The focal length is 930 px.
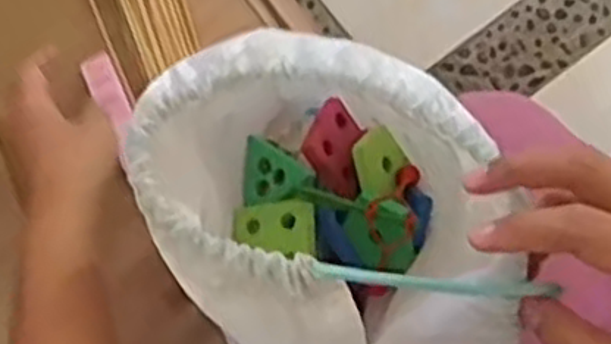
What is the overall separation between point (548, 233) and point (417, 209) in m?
0.217

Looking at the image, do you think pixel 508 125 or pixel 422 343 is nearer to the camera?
pixel 422 343

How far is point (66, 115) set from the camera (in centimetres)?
61.8

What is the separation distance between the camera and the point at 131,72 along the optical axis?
0.716 meters

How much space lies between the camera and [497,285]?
398 mm

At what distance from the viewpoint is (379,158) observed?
58.7 cm

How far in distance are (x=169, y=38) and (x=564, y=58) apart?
566 millimetres

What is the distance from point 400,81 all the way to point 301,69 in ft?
0.148

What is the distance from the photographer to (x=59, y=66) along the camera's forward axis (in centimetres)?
65.6

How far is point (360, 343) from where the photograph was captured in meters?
0.434

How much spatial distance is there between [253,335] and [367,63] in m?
0.134

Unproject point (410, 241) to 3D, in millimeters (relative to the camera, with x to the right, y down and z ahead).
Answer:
(64, 42, 561)

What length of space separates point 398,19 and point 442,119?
2.525 ft

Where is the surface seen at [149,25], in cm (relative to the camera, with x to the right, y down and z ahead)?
(-11.8, -11.0, 72.1)

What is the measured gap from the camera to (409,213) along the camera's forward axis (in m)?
0.544

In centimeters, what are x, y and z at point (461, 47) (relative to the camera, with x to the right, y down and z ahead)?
(18.7, -14.7, 111.1)

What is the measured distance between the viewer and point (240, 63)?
42.3 cm

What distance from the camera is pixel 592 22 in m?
1.122

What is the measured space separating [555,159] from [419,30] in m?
0.809
